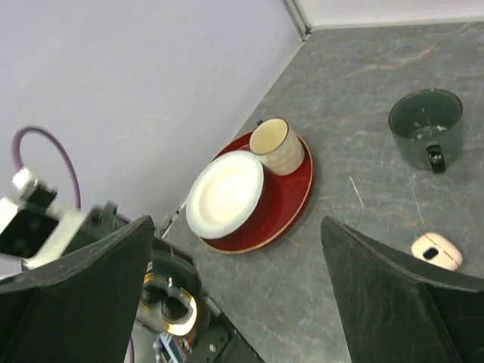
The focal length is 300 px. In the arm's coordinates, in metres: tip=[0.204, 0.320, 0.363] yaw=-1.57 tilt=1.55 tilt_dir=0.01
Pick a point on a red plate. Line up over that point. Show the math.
Red plate: at (291, 203)
Going straight down, the gripper lands at: (392, 339)
Offset right in the picture ≈ -0.106 m
Offset up in the picture ≈ 0.246 m
Picture right, in the arm's axes = (cos(yaw), sin(yaw)) = (cos(-1.57), sin(-1.57)) = (0.001, -1.000)
Picture up, in the arm's axes = (-sin(yaw), cos(yaw)) = (1.000, 0.001)
Move = offset right · picture right + offset up · picture up = -0.106 · (0.001, -1.000) + 0.246 · (1.000, 0.001) = (0.246, 0.106) m
Target = tip + move = (0.204, 0.320) + (0.246, 0.106) = (0.450, 0.426) m
Length of the move = √(0.246² + 0.106²) = 0.268 m
Lined up before moving (within 0.02 m)? 0.268 ≥ 0.02, so no
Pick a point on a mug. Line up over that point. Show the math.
Mug: at (425, 129)
Going straight down, the gripper lands at: (392, 339)
Offset right in the picture ≈ 0.145 m
Offset up in the picture ≈ 0.276 m
Picture right, in the arm's axes = (cos(yaw), sin(yaw)) = (cos(-1.57), sin(-1.57)) = (0.001, -1.000)
Picture up, in the arm's axes = (-sin(yaw), cos(yaw)) = (1.000, 0.001)
Move = offset right · picture right + offset up · picture up = 0.145 · (0.001, -1.000) + 0.276 · (1.000, 0.001) = (0.276, -0.145) m
Target = tip + move = (0.204, 0.320) + (0.276, -0.145) = (0.480, 0.175) m
Length of the move = √(0.276² + (-0.145)²) = 0.312 m
Lined up before moving (within 0.02 m)? 0.312 ≥ 0.02, so no
